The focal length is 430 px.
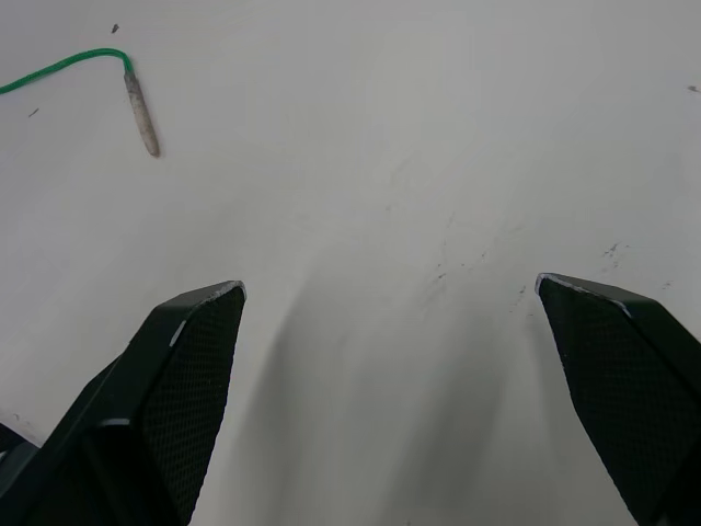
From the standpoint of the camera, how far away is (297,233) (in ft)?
0.500

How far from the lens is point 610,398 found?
7.5 cm

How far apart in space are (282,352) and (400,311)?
0.127 ft

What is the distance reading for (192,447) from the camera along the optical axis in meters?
0.068

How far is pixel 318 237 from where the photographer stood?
0.151m

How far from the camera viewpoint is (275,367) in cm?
13.1

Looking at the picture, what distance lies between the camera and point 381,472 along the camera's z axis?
4.46 inches

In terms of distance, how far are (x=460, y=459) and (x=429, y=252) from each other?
0.062 metres

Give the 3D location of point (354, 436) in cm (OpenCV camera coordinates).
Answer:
(0.1, 4.9, 11.9)

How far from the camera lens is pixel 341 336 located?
0.133 m

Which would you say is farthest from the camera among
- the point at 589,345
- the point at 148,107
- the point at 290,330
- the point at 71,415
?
the point at 148,107

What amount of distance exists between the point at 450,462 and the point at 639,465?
2.06 inches

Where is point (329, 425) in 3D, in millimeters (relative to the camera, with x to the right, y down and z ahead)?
(-6, 47, 121)

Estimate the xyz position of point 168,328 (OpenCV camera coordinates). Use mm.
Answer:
(-29, 11, 67)

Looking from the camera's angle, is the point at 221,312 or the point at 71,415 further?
the point at 221,312

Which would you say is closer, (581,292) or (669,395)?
(669,395)

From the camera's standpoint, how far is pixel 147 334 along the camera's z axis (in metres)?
0.066

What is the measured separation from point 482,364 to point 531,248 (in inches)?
1.64

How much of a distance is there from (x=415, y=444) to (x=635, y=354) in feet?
0.214

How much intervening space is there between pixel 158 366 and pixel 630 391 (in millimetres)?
74

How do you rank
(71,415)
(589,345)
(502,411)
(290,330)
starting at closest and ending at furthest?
(71,415) < (589,345) < (502,411) < (290,330)

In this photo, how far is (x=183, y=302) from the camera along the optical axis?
3.02 inches

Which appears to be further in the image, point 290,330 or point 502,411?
point 290,330
